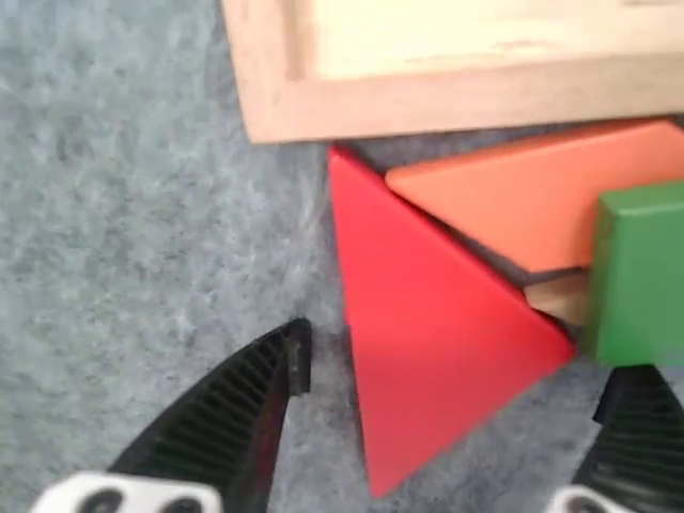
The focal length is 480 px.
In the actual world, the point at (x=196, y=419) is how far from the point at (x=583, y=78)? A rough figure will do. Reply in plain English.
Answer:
The direct distance between the point at (x=196, y=419) and the point at (x=583, y=78) works out to 9 cm.
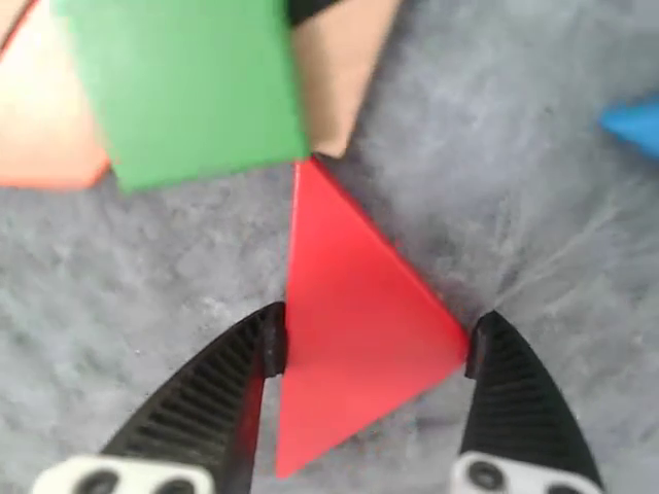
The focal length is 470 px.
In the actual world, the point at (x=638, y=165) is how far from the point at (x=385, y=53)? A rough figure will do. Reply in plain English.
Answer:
The direct distance between the point at (x=638, y=165) and the point at (x=385, y=53) works out to 6 cm.
